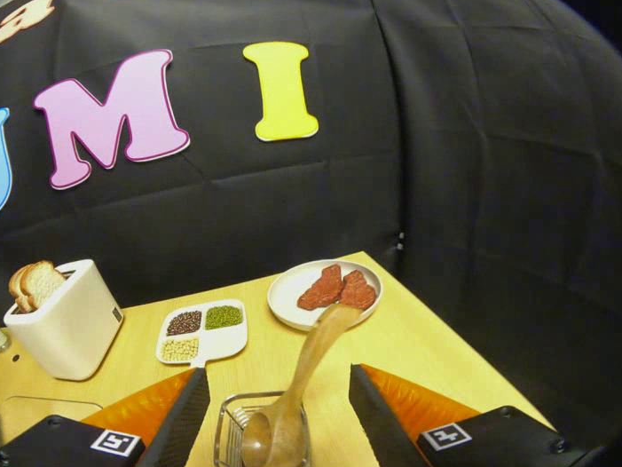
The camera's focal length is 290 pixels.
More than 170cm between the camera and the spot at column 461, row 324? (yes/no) no
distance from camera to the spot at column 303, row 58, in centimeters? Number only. 59.8
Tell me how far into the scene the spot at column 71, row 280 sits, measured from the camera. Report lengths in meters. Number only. 0.344
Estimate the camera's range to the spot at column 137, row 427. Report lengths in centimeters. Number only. 6.4
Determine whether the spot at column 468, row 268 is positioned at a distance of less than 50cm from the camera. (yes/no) no
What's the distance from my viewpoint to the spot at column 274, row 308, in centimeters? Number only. 45.8
